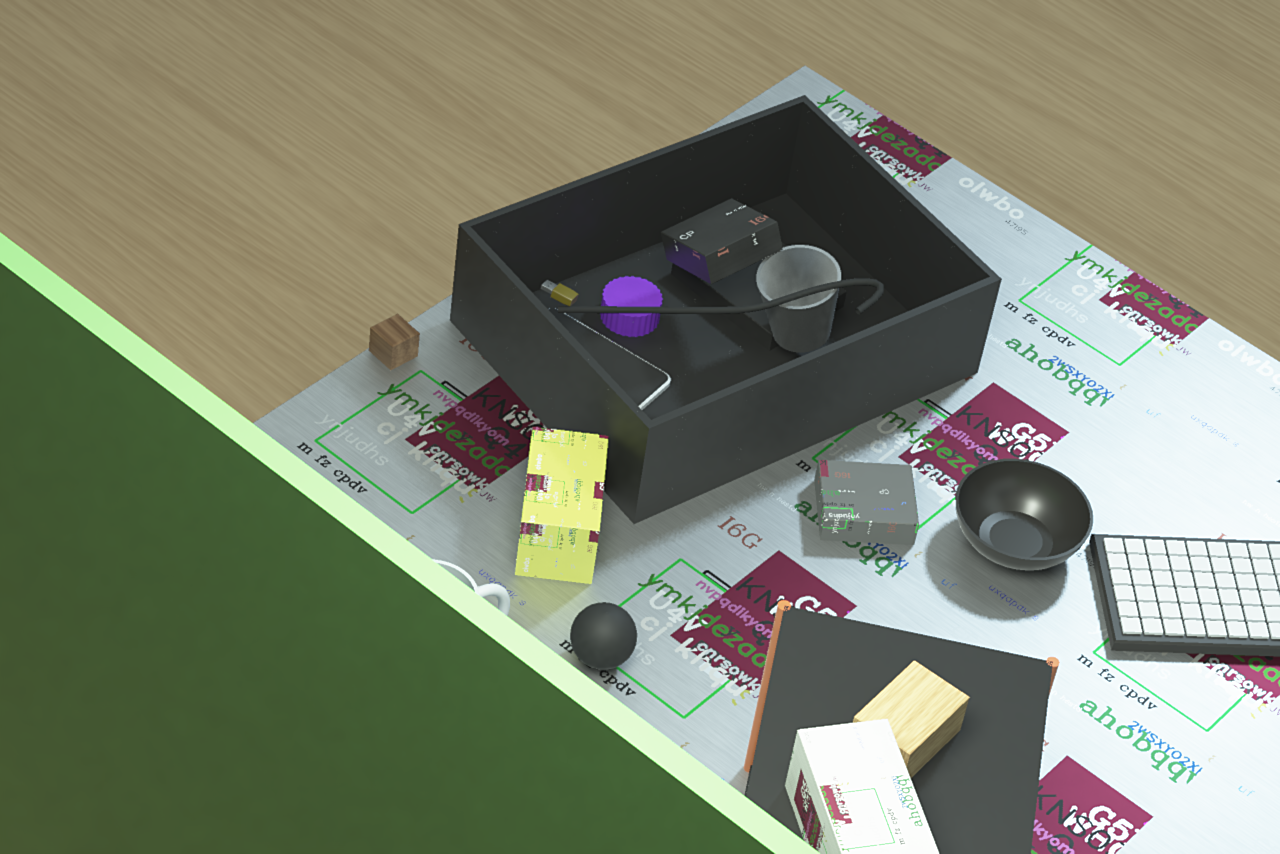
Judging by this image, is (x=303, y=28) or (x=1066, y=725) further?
(x=303, y=28)

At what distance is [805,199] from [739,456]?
0.385m

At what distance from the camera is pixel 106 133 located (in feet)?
14.770

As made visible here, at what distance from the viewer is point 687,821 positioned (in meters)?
1.994

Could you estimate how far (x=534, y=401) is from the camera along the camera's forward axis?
9.462 ft

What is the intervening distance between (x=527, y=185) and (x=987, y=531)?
1797 mm

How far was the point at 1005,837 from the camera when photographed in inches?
92.32

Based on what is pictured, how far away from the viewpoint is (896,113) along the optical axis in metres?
4.733

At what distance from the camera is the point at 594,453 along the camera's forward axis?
276.9 cm

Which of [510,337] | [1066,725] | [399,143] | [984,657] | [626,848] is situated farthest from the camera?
[399,143]

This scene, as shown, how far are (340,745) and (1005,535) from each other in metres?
0.813

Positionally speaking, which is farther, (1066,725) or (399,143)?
(399,143)

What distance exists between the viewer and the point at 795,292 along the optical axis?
289.0 cm

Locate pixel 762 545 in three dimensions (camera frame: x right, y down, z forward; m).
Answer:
(0.108, 0.105, 2.808)

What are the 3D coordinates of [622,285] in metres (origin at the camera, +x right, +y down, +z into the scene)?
(-0.016, -0.133, 2.988)

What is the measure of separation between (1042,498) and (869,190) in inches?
14.27

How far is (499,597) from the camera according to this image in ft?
8.633
